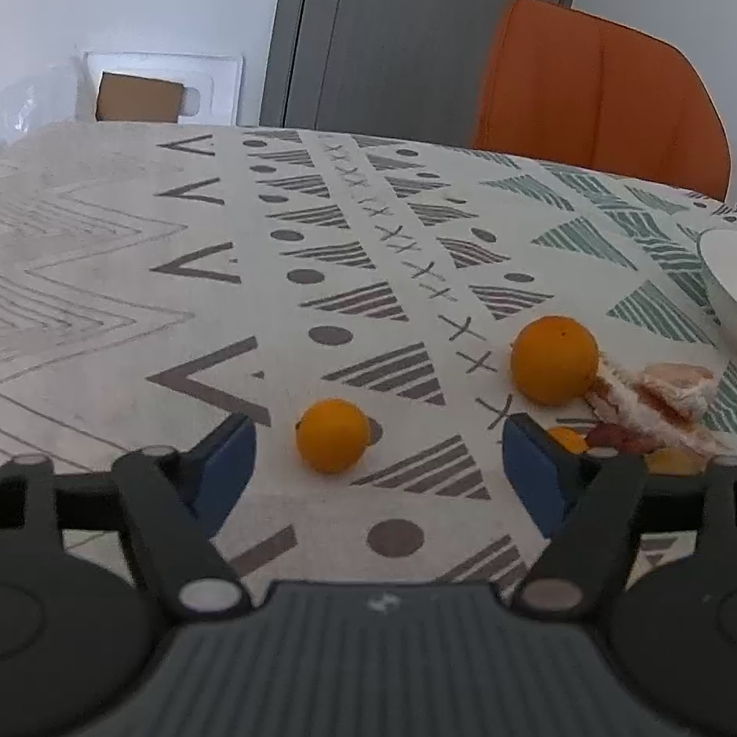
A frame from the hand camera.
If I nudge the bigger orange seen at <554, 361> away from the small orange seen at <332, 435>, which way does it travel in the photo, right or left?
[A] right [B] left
A
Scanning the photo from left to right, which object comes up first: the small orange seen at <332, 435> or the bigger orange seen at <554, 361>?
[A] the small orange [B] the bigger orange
A
